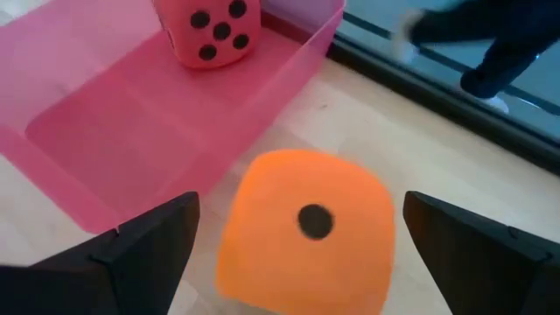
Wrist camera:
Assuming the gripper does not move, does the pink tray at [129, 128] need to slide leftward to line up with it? no
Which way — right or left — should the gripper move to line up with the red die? left
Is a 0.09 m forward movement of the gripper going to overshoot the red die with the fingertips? no
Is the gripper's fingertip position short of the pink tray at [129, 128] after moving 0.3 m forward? no
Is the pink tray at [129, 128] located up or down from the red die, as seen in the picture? down
